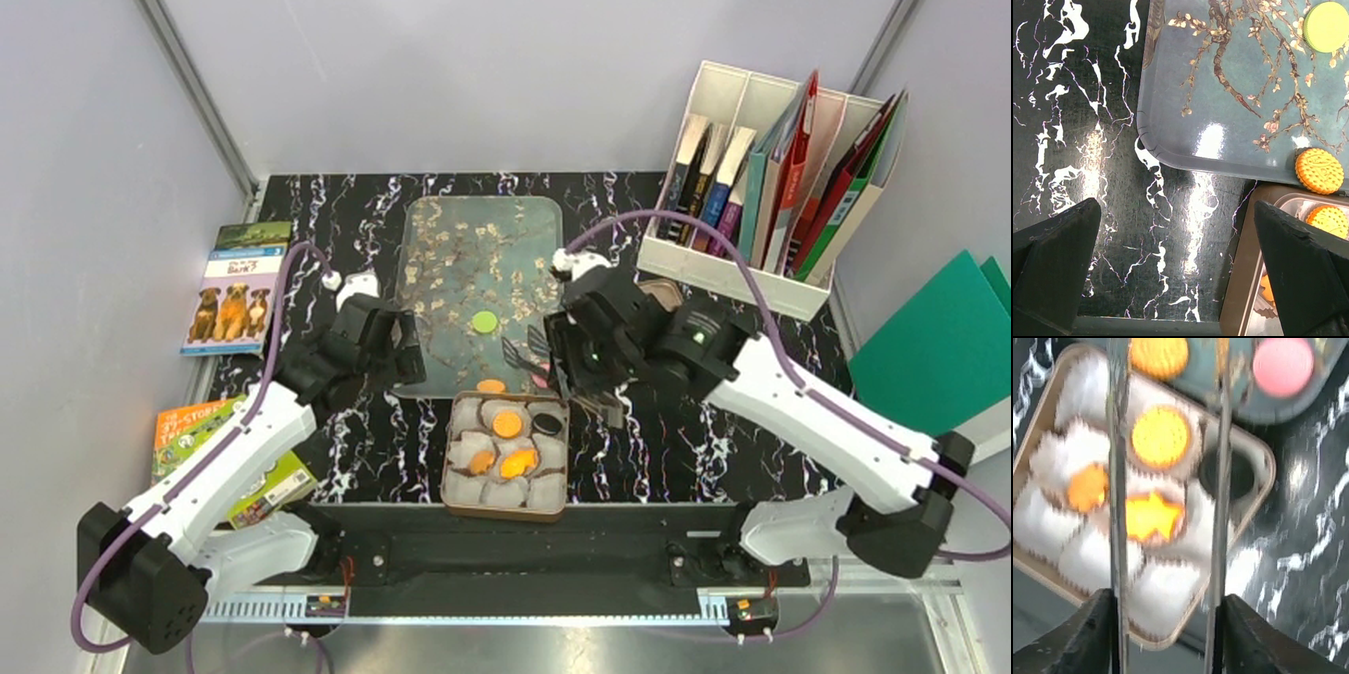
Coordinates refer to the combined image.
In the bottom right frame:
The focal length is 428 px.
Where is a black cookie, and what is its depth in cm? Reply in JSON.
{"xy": [1241, 477], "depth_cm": 33.8}
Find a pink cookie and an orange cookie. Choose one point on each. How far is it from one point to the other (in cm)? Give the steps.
Pink cookie: at (1284, 363), depth ≈ 32.4 cm
Orange cookie: at (1158, 348), depth ≈ 32.6 cm
Difference in the image plane ≈ 9.7 cm
Depth difference = 32.6 − 32.4 = 0.2 cm
Straight-line distance = √(difference in the image plane² + depth difference²) = √(9.7² + 0.2²) = 9.7 cm
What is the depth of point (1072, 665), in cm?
8.6
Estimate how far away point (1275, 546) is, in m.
0.368
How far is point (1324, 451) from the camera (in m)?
0.342
